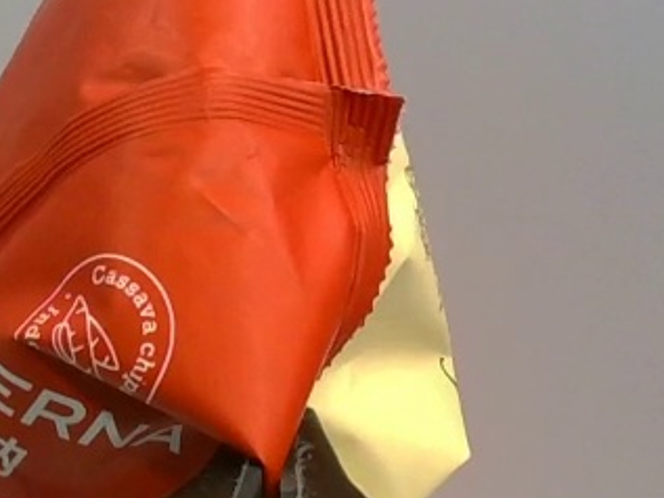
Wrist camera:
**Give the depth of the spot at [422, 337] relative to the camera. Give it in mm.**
That's 159mm.

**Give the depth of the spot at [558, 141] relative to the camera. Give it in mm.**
That's 402mm.

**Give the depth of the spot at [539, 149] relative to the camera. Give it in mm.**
That's 406mm.

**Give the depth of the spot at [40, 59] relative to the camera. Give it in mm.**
That's 157mm.

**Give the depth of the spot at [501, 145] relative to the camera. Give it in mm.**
That's 412mm.

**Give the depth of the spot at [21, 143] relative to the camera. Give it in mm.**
That's 145mm.

